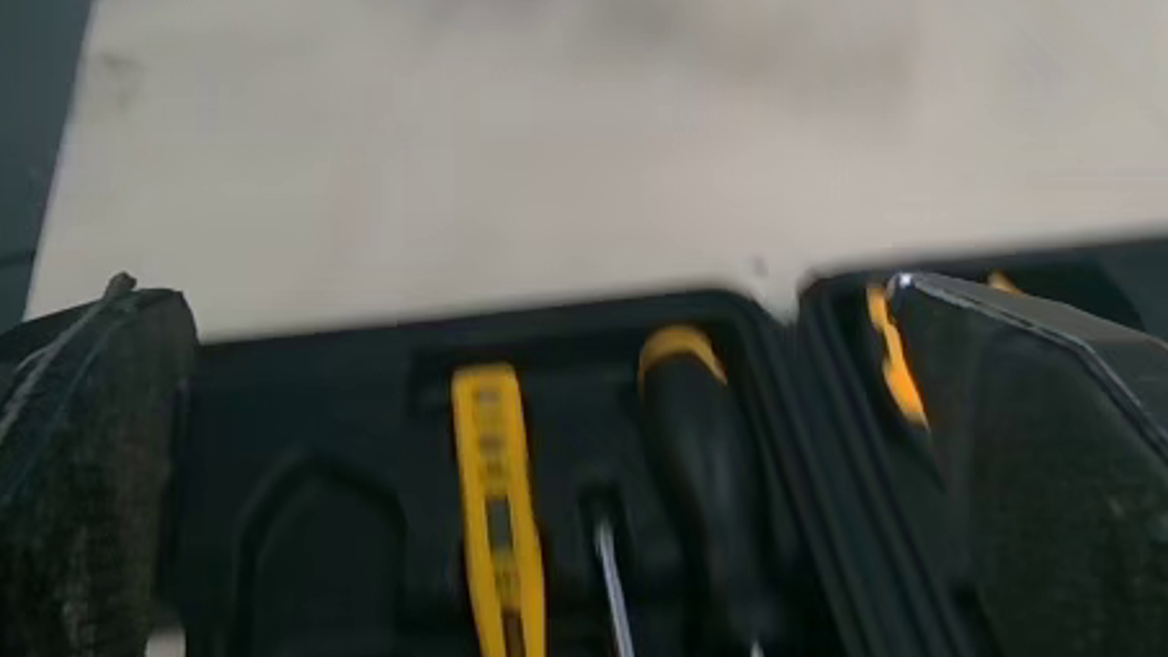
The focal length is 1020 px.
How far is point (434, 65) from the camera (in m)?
0.396
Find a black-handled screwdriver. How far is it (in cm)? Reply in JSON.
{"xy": [694, 431], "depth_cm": 24.6}
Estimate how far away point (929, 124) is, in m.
0.350
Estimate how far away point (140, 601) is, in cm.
8.1
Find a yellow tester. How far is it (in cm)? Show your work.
Position in the image: (488, 410)
Opposite edges: (470, 600), (541, 592)
Span in pixels = √((541 - 470)² + (600 - 592)²) = 71 px
Real span ≈ 1.6 cm
Distance = focal length · real span / span in pixels = 1020 · 1.6 / 71 = 23.0 cm
